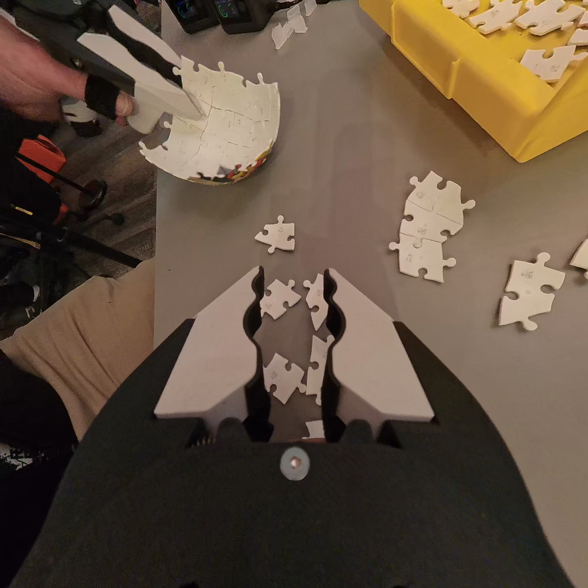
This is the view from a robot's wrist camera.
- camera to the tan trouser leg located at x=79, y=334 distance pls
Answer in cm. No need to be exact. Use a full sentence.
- The z-distance from the camera to the tan trouser leg located at x=79, y=334 is 31 centimeters.
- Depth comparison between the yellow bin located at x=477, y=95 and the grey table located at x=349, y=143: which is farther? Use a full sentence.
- Given the yellow bin located at x=477, y=95 and the grey table located at x=349, y=143, the farther one from the lens is the grey table.
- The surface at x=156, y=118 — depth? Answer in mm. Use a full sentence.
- Seen from the camera, the surface at x=156, y=118 lies at a depth of 240 millimeters.
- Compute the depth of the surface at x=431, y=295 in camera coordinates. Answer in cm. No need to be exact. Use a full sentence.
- From where the picture was taken, the surface at x=431, y=295 is about 16 centimeters away.
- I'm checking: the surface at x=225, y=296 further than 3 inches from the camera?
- yes
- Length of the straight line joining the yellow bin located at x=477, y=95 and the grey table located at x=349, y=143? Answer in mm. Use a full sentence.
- The distance of the yellow bin located at x=477, y=95 from the grey table located at x=349, y=143 is about 94 millimeters.
